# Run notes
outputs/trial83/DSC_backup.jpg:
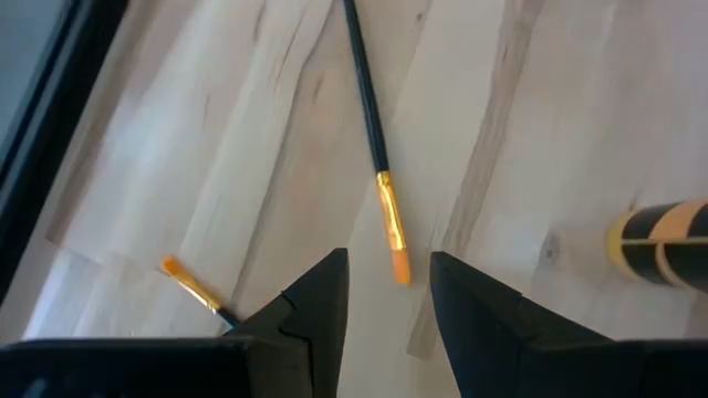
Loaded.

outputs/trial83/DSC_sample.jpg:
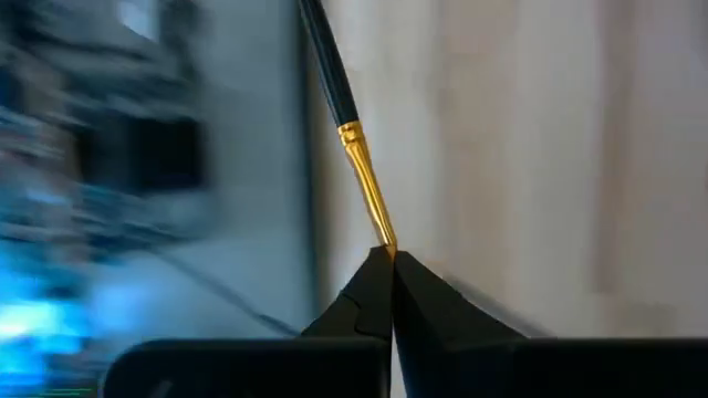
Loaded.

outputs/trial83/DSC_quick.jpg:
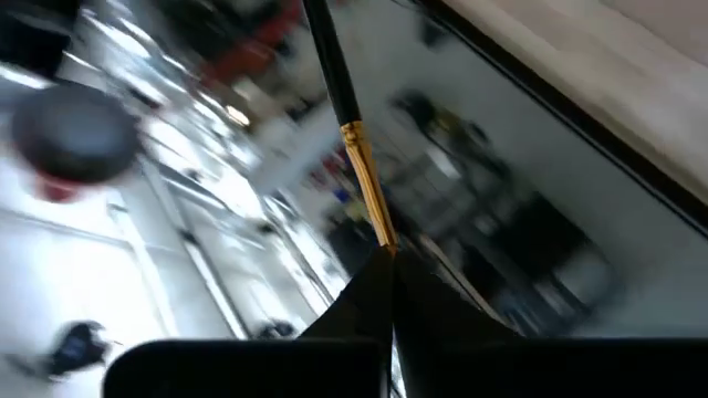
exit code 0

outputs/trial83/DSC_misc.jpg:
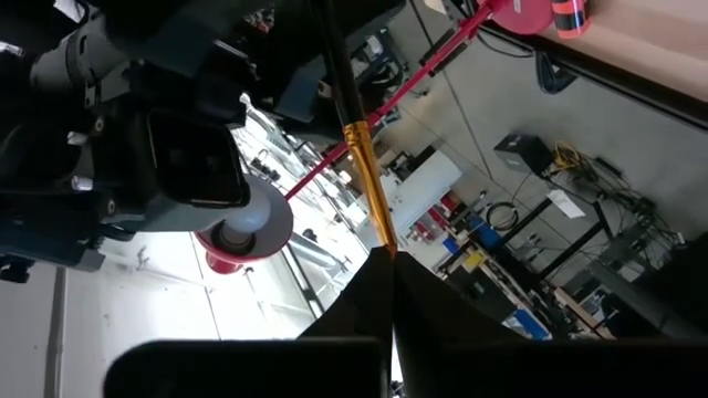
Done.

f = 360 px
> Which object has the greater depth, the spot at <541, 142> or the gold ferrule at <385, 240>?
The spot at <541, 142>.
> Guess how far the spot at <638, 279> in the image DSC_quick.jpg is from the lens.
86.4 in.
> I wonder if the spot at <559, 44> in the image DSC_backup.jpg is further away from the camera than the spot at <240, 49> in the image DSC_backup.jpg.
No.
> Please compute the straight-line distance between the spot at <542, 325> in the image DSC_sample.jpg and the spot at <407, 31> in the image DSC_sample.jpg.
8.7 in.
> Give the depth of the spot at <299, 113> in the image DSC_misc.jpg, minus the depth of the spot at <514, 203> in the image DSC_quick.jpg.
-103.8 in.
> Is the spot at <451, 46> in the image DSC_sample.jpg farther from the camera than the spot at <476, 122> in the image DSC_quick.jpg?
No.
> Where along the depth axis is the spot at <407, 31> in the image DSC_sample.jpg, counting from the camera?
10.4 in.
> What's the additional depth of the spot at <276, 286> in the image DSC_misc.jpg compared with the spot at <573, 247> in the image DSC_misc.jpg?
34.6 in.
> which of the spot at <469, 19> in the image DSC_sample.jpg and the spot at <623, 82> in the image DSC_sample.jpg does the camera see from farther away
The spot at <469, 19> in the image DSC_sample.jpg.
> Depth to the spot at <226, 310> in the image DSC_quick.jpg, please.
128.5 in.
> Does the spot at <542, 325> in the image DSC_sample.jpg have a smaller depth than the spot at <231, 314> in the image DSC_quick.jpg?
Yes.
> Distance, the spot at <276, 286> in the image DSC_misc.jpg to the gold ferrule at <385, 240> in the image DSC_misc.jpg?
150.4 in.
